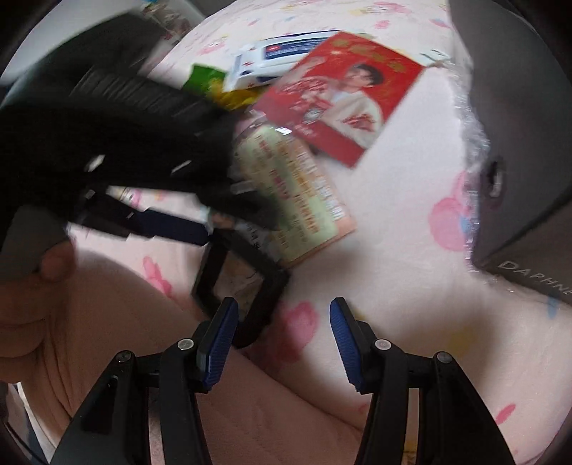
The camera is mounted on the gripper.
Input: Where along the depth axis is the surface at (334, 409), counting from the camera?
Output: 10.7 centimetres
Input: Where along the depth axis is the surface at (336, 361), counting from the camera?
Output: 10.9 centimetres
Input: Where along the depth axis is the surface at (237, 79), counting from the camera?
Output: 16.3 centimetres
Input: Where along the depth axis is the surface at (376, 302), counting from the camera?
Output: 10.5 centimetres
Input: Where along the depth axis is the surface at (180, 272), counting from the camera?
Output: 17.4 centimetres
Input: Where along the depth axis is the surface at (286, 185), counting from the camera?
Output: 13.6 centimetres
